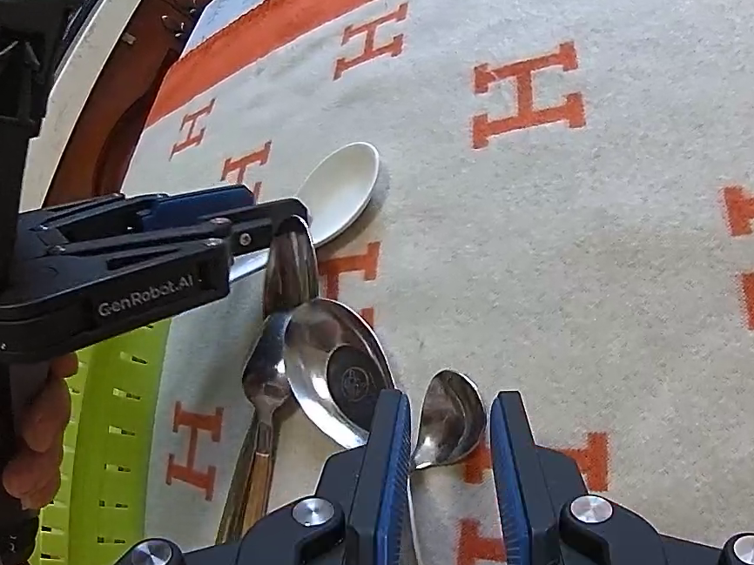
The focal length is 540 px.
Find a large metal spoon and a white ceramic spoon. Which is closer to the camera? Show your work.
Large metal spoon: at (454, 413), depth ≈ 16.4 cm
White ceramic spoon: at (338, 190), depth ≈ 23.6 cm
Depths: 16.4 < 23.6
Closer to the camera: large metal spoon
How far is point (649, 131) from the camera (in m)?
0.168
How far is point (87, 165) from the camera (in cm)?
42.8
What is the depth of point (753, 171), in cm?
14.4
